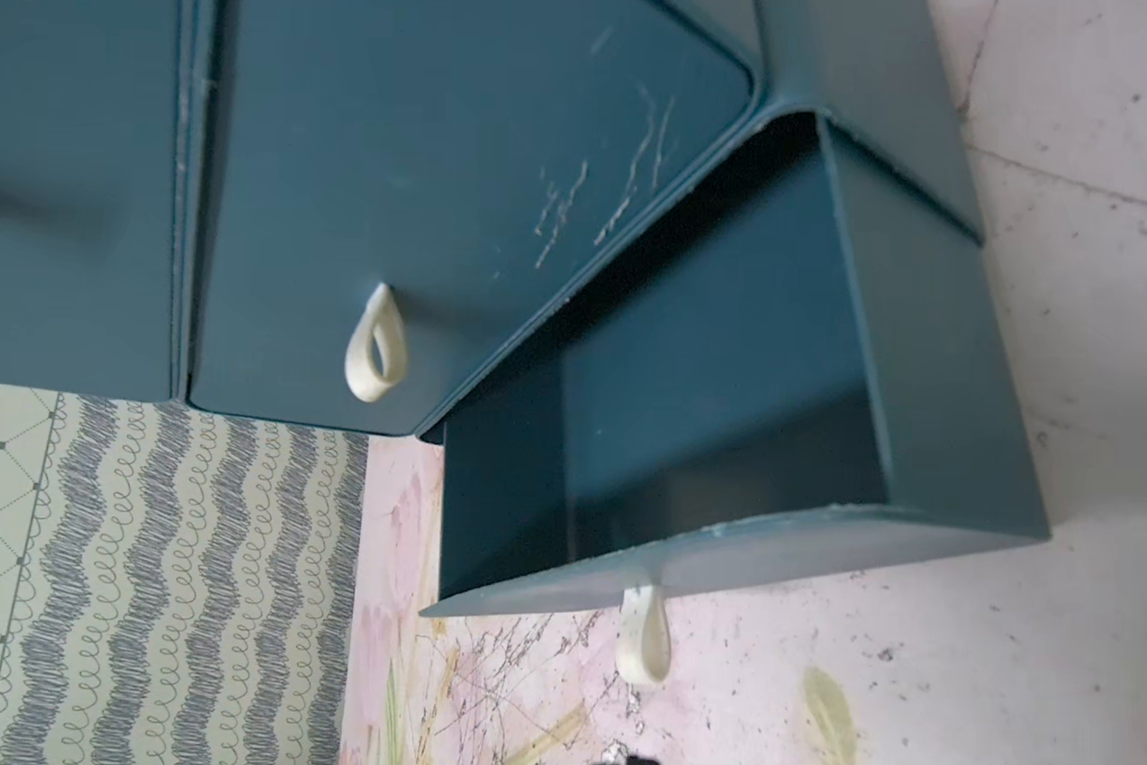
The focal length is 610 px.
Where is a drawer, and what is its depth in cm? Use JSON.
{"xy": [471, 106], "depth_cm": 9.4}
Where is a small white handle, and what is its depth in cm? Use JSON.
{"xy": [381, 328], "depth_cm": 13.8}
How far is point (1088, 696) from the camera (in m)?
0.116
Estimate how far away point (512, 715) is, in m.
0.306
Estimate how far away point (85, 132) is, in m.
0.094
